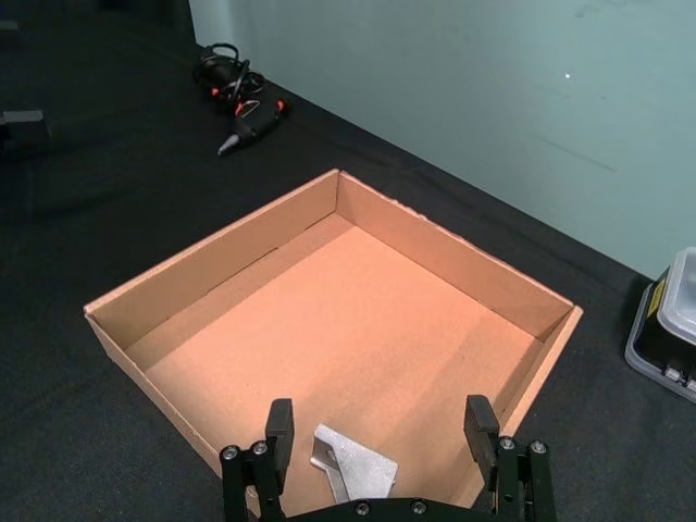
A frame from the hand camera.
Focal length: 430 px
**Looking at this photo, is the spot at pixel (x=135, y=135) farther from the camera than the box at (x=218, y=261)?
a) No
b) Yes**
b

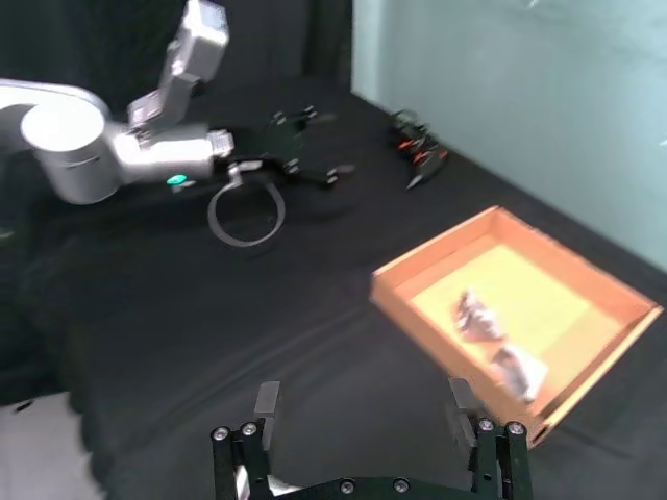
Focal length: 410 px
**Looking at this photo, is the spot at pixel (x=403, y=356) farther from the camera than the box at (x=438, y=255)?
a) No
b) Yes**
a

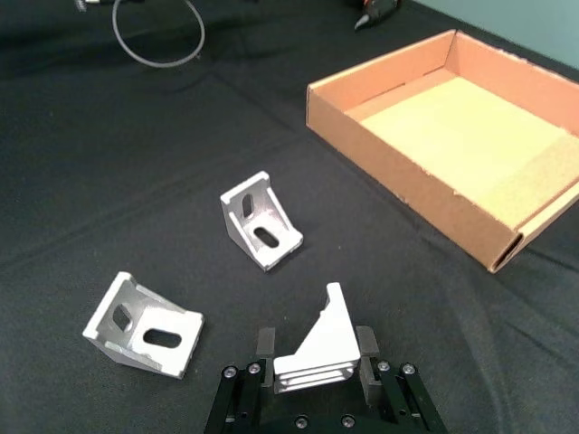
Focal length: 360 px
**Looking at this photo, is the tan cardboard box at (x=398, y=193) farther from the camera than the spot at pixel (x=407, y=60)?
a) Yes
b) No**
b

